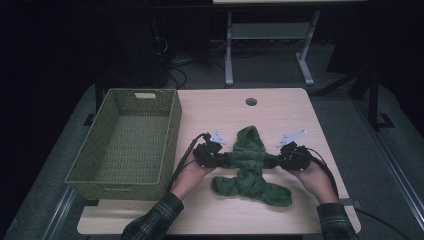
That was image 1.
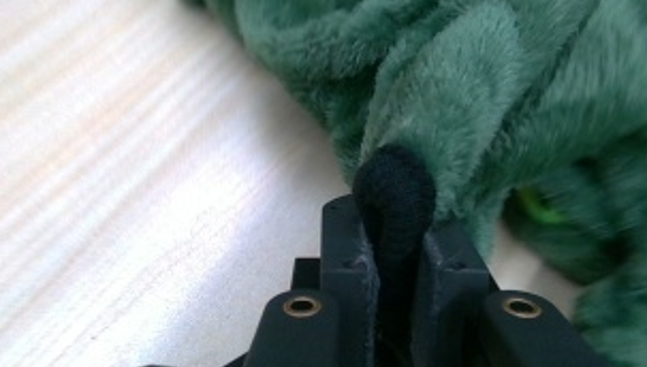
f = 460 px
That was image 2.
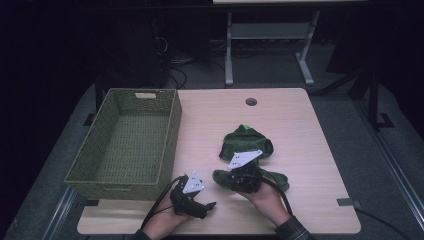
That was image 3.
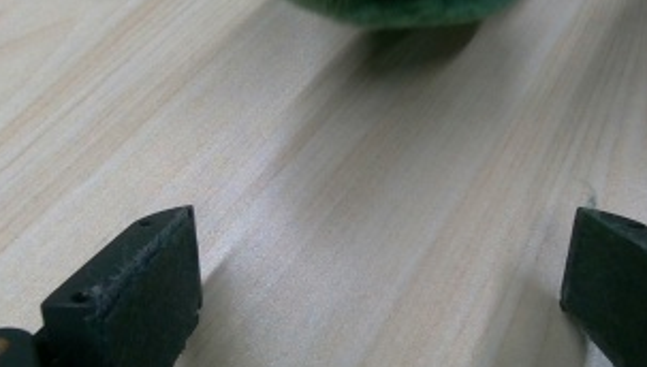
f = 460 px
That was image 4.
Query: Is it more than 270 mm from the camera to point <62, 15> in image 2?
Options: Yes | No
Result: No
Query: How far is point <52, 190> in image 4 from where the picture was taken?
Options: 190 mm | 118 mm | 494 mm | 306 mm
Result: 118 mm
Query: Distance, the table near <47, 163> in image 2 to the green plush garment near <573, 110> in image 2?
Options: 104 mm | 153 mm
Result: 153 mm
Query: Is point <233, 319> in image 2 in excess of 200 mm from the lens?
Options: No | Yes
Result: No
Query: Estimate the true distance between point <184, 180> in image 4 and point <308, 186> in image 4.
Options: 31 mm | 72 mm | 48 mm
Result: 31 mm
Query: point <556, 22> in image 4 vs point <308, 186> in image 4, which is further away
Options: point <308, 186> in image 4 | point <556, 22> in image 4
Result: point <556, 22> in image 4
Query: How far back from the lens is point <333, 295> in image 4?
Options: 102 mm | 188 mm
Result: 102 mm
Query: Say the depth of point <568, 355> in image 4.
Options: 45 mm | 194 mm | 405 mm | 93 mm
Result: 93 mm
